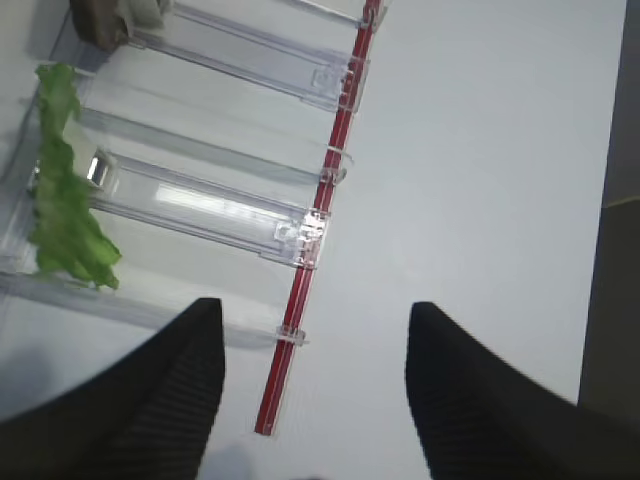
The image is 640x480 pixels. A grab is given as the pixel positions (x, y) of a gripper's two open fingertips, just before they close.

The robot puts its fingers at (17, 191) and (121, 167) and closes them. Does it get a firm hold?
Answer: Yes

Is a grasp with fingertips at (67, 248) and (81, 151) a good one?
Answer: No

